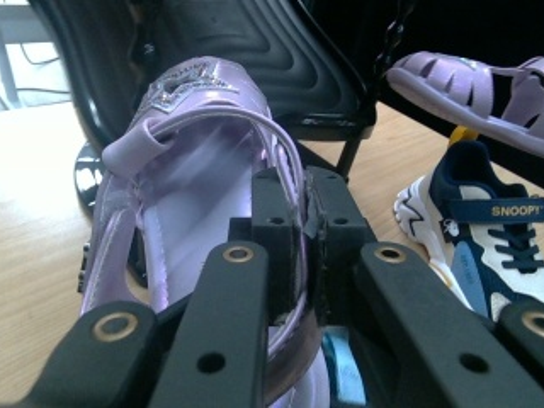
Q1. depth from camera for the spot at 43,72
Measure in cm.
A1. 183.4 centimetres

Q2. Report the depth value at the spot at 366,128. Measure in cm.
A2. 35.1 centimetres

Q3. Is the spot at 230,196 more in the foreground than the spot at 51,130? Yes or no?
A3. yes

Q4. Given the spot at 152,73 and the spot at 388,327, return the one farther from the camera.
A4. the spot at 152,73

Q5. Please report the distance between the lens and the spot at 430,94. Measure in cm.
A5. 29.6 centimetres

